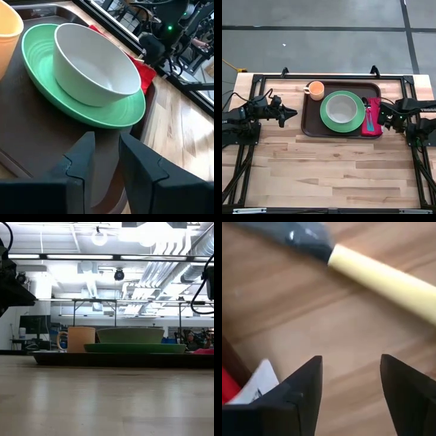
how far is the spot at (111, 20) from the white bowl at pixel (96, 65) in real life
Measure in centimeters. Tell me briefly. I'd say 41.6 cm.
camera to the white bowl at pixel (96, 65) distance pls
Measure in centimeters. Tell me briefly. It's about 41.3 cm away.
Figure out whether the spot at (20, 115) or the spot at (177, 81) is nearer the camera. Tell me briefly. The spot at (20, 115) is nearer.
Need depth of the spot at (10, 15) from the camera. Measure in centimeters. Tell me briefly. Roughly 22.7 cm.
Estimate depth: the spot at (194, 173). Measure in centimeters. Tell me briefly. Approximately 42.1 cm.
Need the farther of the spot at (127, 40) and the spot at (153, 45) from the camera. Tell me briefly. That would be the spot at (127, 40).
